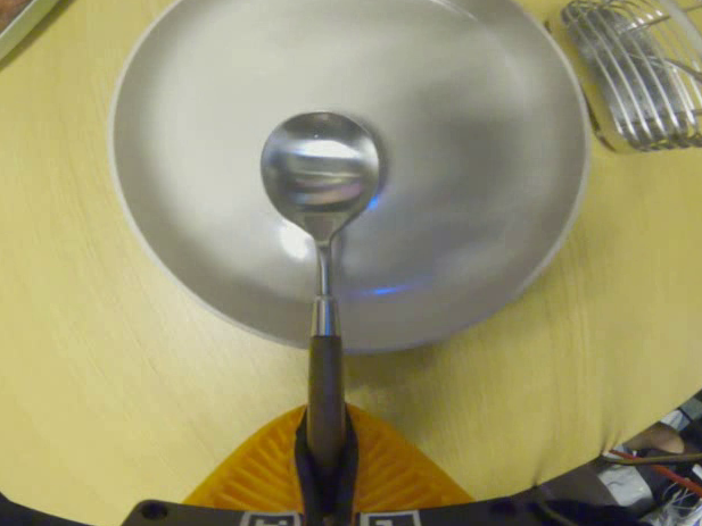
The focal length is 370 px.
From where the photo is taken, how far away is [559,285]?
17.3cm

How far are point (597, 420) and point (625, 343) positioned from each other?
0.062 m

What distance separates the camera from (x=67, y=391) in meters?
0.183

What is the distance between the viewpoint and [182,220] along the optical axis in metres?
0.153

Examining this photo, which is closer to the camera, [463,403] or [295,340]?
[295,340]

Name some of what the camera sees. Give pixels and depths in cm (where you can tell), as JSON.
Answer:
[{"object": "polished metal spoon", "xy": [321, 173], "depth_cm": 14.3}, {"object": "wire cutlery holder", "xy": [646, 71]}, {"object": "plate", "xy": [484, 55], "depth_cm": 14.6}, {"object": "round wooden tabletop", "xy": [50, 337], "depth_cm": 17.7}]

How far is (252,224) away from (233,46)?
102 millimetres

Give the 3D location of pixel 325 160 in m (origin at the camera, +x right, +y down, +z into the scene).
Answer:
(-0.010, -0.046, 0.142)

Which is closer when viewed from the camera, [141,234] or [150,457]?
[141,234]

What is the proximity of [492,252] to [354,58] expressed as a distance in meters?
0.119

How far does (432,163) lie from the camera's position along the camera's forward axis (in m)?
0.158

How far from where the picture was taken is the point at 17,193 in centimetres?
16.1

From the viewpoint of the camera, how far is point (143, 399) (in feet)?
0.598

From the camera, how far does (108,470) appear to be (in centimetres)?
19.3

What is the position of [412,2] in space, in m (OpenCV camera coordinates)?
(0.033, -0.150, 0.140)

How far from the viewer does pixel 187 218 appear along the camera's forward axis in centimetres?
15.4

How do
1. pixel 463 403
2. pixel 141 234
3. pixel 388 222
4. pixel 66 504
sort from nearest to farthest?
pixel 141 234
pixel 388 222
pixel 463 403
pixel 66 504

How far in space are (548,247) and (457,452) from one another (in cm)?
14.3
